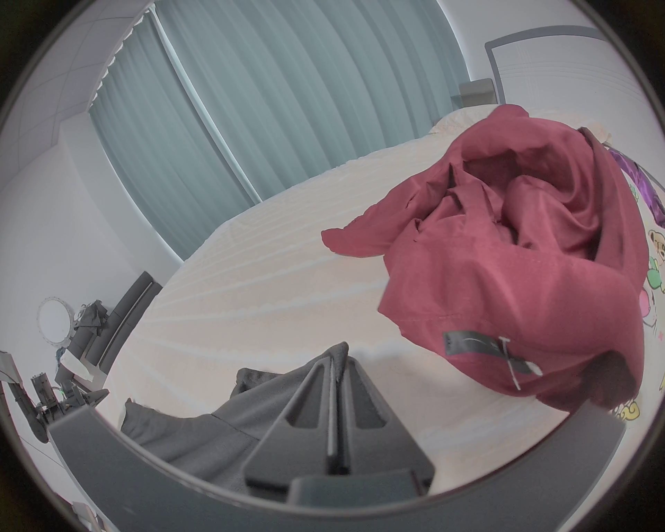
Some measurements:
The spot at <253, 238> vs the spot at <316, 112>, which is nearer the lens? -> the spot at <253, 238>
Give me the range from the camera to the spot at <251, 224>. [centimetres] -> about 73.4 centimetres
I'm trying to tell which is farther from the camera, the spot at <384, 360> or the spot at <304, 246>. -> the spot at <304, 246>
For this photo, is the spot at <300, 231> or the spot at <218, 152> closer to the camera? -> the spot at <300, 231>
For the log: distance between the spot at <384, 360> and the spot at <304, 246>? [centimetres] -> about 25.9 centimetres
